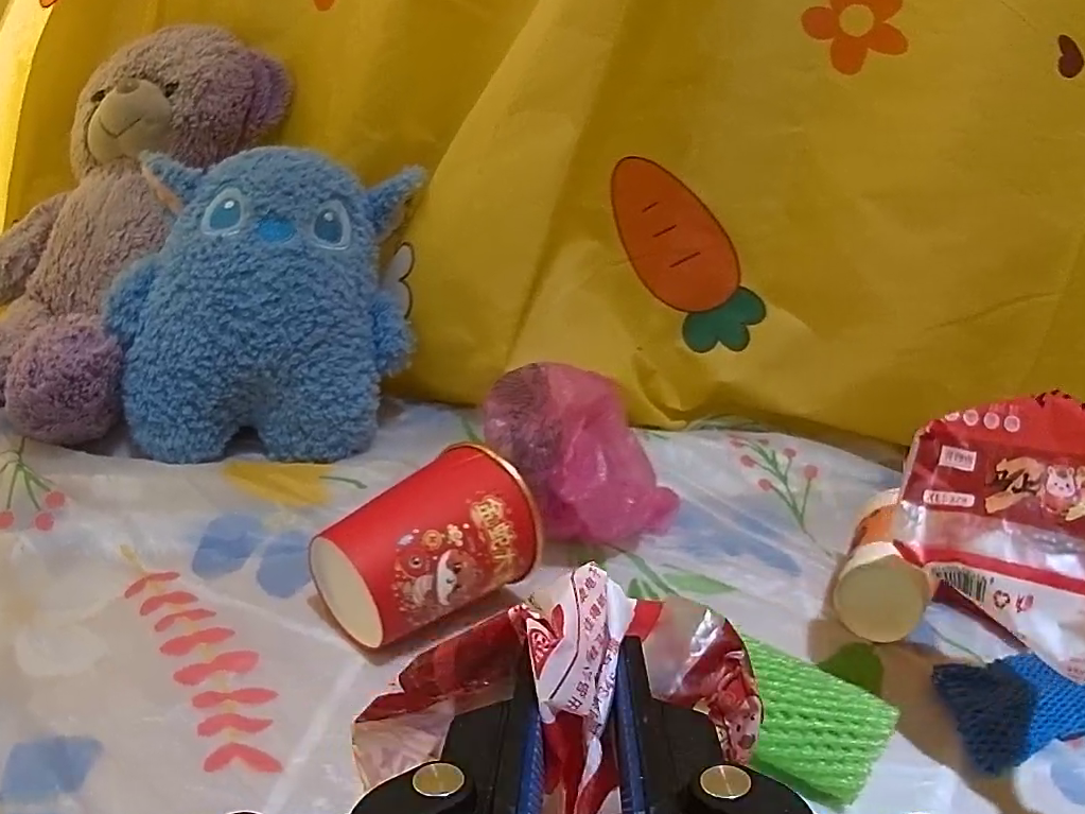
The nearer to the camera, of the blue plush toy and the red paper cup near 451,535, is the red paper cup.
Edge to edge, the red paper cup near 451,535 spans 5.7 cm.
distance from the red-and-white wrapper near 1040,511 to the blue plush toy near 262,319 is roughly 40.2 cm
From one end to the other, the red paper cup near 451,535 is roughly 10.0 cm.
